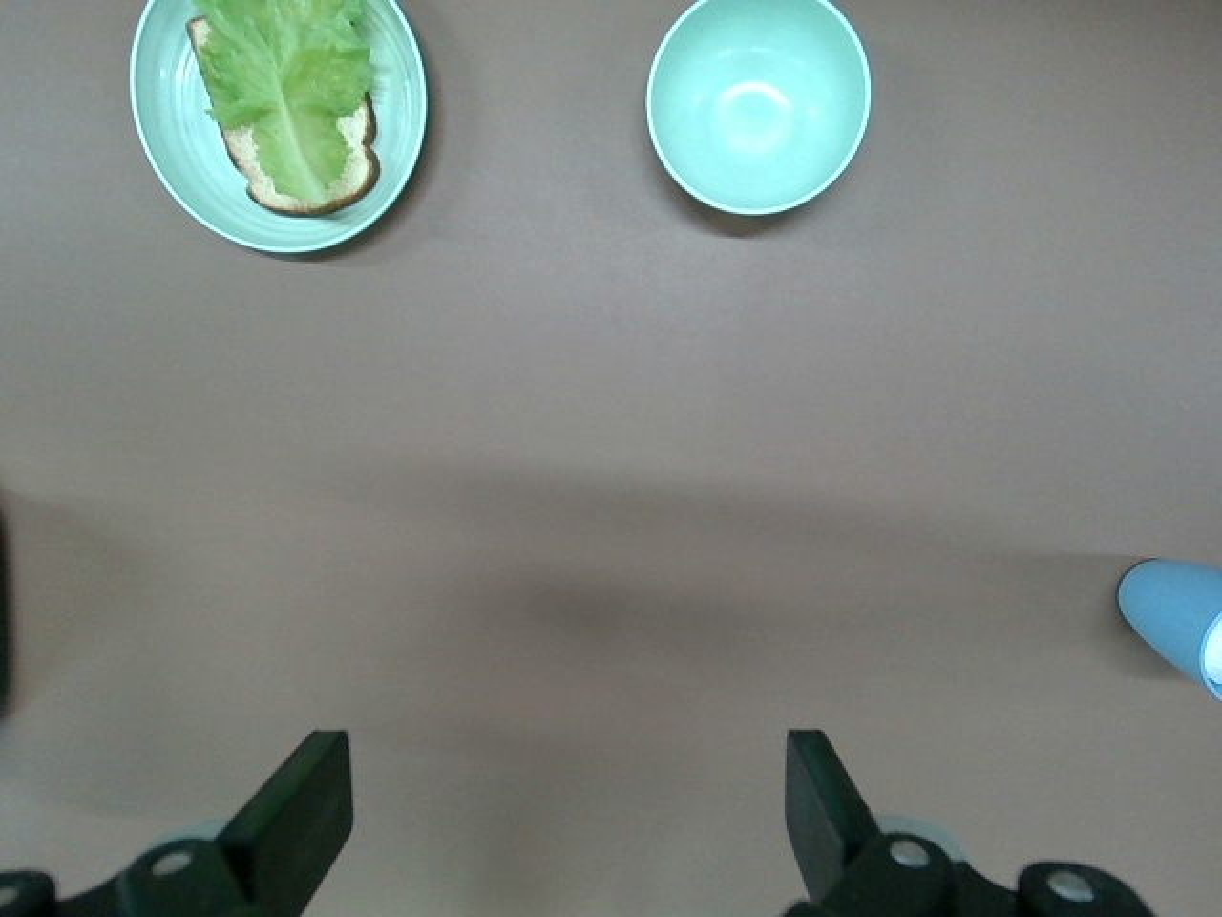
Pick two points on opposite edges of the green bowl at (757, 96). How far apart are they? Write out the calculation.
Physical size: about 13.6 cm
Edges: (646, 107), (869, 107)
Apparent size = 869 - 646 = 223 px
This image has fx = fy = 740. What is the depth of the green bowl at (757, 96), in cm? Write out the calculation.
Depth = focal length * physical size / apparent size = 740 * 13.6 / 223 = 45.1 cm
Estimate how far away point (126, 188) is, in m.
0.52
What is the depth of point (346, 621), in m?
0.57
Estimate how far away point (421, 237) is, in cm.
52.0
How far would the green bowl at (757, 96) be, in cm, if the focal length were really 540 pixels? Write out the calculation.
Depth = focal length * physical size / apparent size = 540 * 13.6 / 223 = 32.9 cm
